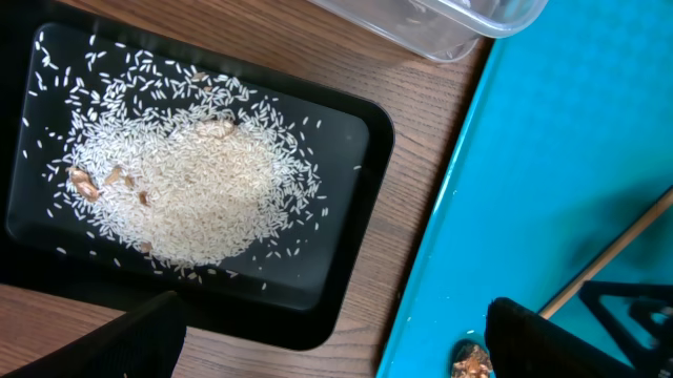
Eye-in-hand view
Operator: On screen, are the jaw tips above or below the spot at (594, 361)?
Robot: In the image, the jaw tips are above the spot at (594, 361).
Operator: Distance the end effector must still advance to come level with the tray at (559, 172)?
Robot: 18.4 cm from the fingertips.
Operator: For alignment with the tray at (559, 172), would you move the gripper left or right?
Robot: My answer: right.
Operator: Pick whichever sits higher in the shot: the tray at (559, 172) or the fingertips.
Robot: The tray at (559, 172) is higher in the shot.
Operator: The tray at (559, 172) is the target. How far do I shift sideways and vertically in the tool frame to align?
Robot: It's 18.1 cm right and 3.7 cm down.
